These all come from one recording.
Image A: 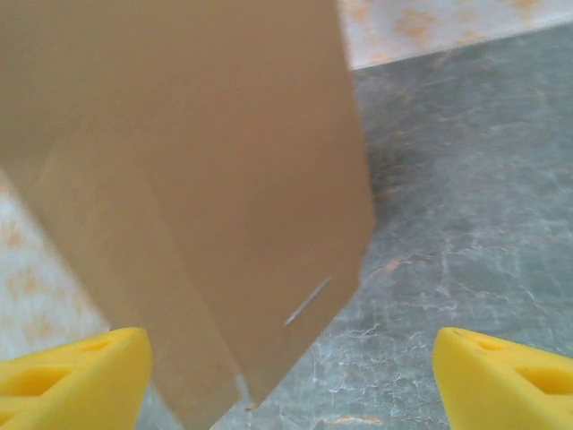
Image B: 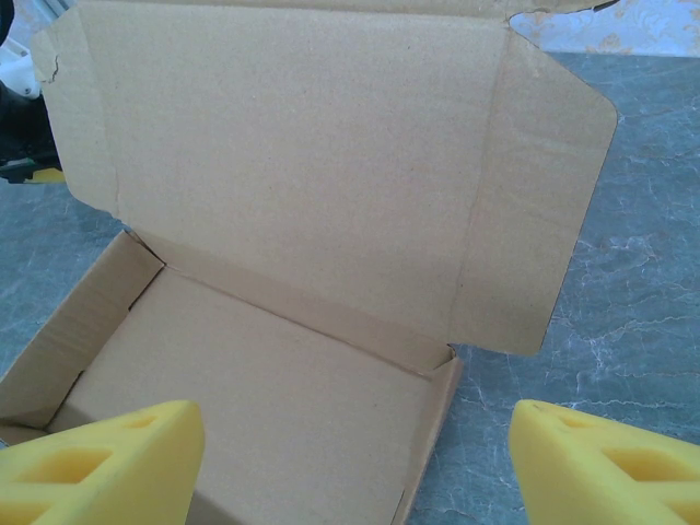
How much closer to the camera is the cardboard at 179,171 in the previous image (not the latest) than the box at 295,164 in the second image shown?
48 millimeters
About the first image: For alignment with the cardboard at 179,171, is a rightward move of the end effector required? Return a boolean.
false
